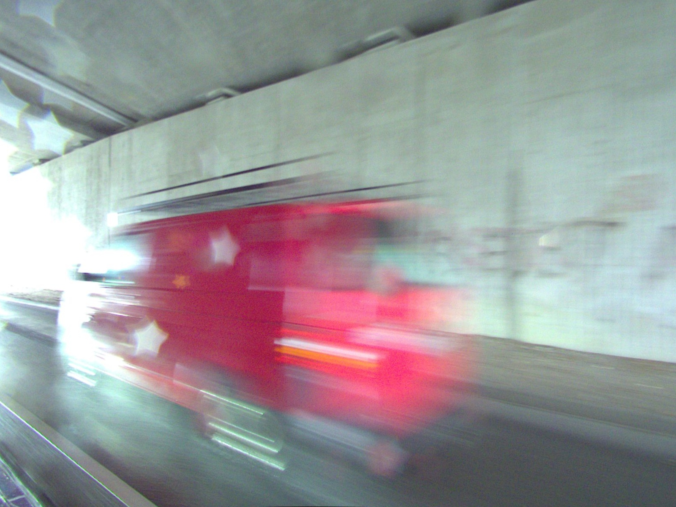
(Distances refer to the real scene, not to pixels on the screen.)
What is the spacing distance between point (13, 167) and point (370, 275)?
28137mm

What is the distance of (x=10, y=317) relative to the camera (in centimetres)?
1094

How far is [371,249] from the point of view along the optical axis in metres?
2.37

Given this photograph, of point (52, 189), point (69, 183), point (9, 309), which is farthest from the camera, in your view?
point (52, 189)

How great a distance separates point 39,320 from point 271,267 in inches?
404

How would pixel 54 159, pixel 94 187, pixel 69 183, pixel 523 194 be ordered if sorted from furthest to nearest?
pixel 54 159 > pixel 69 183 > pixel 94 187 > pixel 523 194

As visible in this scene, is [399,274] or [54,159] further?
[54,159]

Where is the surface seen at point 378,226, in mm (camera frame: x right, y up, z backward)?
(229, 146, -2396)

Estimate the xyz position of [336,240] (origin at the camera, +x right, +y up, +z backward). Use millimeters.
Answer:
(-10, 77, -2546)

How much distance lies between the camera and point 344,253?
248 cm

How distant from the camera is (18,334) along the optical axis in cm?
820

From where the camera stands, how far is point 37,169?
2111cm

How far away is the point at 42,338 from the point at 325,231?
7.77 metres

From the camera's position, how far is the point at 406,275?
7.15ft

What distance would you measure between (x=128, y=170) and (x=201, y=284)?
13.5m

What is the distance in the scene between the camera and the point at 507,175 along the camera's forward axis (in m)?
6.70

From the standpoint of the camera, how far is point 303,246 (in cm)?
268

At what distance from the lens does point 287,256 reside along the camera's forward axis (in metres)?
2.72

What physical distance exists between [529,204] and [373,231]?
498 centimetres

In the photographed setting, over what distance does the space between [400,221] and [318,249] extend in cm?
57

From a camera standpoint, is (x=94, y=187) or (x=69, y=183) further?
(x=69, y=183)

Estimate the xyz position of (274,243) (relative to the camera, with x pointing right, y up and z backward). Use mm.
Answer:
(-428, 64, -2850)

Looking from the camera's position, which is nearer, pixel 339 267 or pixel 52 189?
pixel 339 267
